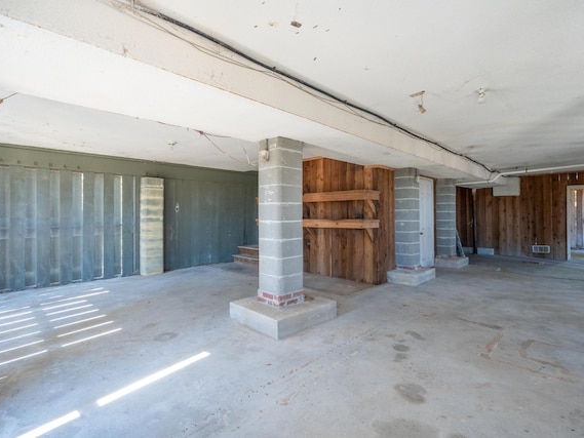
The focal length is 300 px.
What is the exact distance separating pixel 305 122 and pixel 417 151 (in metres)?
2.48

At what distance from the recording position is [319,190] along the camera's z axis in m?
6.21

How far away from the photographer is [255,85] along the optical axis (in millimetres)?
2391

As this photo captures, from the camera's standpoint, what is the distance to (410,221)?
5877mm

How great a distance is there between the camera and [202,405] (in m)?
2.07

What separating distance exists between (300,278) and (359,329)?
0.92 metres

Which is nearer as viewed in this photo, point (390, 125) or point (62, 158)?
point (390, 125)

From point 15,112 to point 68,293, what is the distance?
116 inches

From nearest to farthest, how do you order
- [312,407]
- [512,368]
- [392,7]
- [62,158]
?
[392,7]
[312,407]
[512,368]
[62,158]

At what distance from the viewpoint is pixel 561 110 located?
10.6 feet

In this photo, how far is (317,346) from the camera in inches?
116

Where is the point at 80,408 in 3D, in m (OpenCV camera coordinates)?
(-1.42, 1.29, 2.07)

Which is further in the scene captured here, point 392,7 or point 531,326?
point 531,326

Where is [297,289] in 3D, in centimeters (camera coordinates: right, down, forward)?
(7, 87, 365)

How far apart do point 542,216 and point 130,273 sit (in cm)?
1113

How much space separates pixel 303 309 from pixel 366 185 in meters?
2.95

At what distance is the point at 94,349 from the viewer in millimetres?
3001

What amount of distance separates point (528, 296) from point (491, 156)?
2919mm

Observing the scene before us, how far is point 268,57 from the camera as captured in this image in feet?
7.58

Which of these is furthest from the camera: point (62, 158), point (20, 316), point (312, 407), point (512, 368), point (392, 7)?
point (62, 158)

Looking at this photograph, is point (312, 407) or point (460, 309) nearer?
point (312, 407)

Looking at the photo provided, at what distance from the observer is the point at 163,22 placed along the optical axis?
188 cm

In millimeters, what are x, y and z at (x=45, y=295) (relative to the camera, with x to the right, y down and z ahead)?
(-3909, 1227, 4907)
